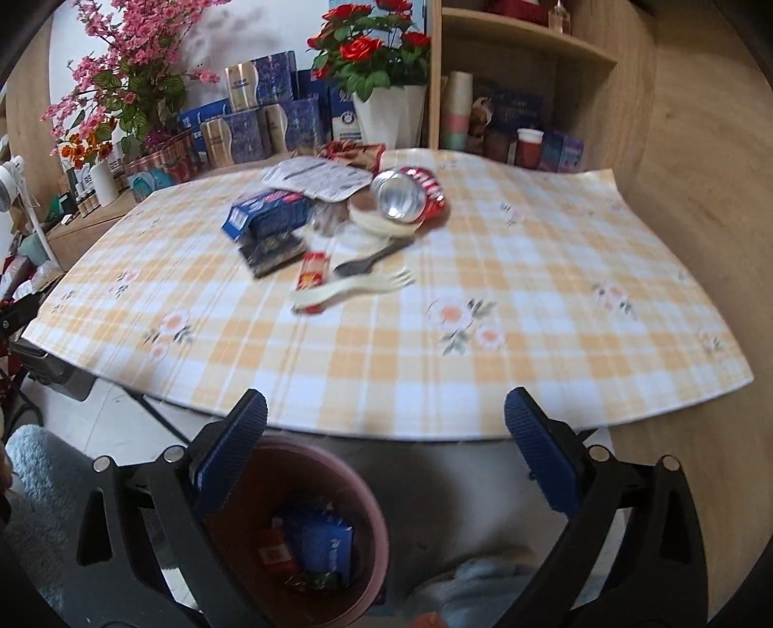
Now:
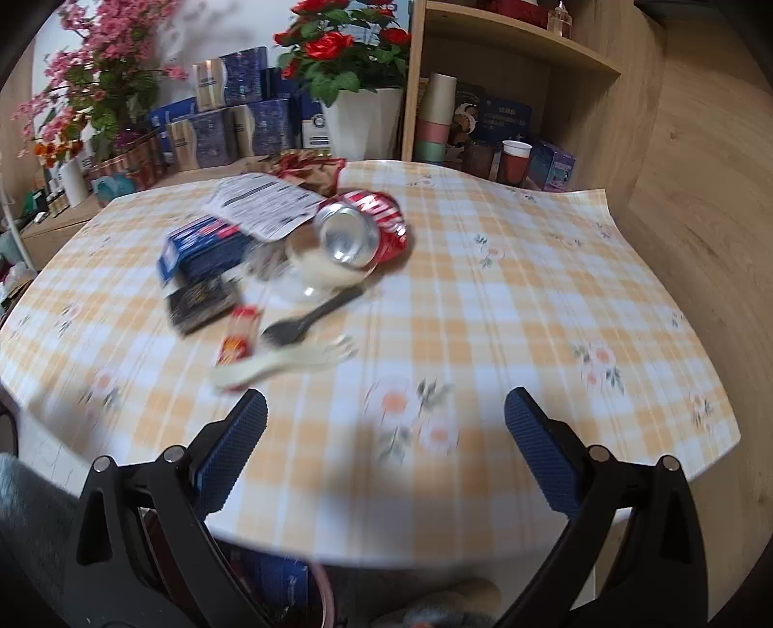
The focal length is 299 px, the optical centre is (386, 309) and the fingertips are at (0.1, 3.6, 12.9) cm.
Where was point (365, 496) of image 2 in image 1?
[435, 381]
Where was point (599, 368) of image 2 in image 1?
[614, 299]
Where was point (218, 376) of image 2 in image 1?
[299, 298]
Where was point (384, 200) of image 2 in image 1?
[423, 174]
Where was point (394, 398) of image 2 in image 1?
[451, 311]
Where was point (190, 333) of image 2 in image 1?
[263, 276]
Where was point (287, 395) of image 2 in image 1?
[361, 311]
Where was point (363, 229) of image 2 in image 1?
[413, 191]
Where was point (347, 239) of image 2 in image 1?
[400, 199]
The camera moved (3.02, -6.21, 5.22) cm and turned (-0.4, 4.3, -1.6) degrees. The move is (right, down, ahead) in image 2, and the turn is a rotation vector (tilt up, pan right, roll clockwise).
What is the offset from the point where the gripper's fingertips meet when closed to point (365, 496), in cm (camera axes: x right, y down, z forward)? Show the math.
Same point in image 1: (435, 381)
Lens distortion: too large to triangulate
Estimated depth: about 15.2 cm
Right of the camera: about -1.3 cm
Down from the camera: about 11.2 cm
From the fingertips = (right, down, depth) - fingertips = (-1.3, 11.2, 15.2) - (0.1, 3.6, 12.9) = (-1.4, 7.6, 2.3) cm
Between the fingers? no
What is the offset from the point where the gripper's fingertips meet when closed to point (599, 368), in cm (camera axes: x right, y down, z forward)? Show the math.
Same point in image 1: (614, 299)
Lens distortion: too large to triangulate
Estimated depth: about 22.7 cm
Right of the camera: about 20.3 cm
Down from the camera: about 5.6 cm
From the fingertips = (right, down, depth) - fingertips = (20.3, 5.6, 22.7) - (0.1, 3.6, 12.9) = (20.2, 2.0, 9.8) cm
Between the fingers? no
